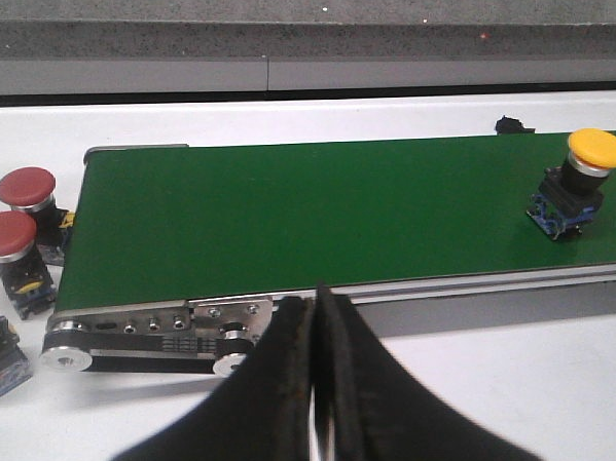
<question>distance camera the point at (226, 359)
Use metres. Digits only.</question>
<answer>0.318</answer>
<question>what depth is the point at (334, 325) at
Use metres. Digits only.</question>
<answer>0.102</answer>
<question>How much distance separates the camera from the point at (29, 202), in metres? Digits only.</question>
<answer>0.355</answer>
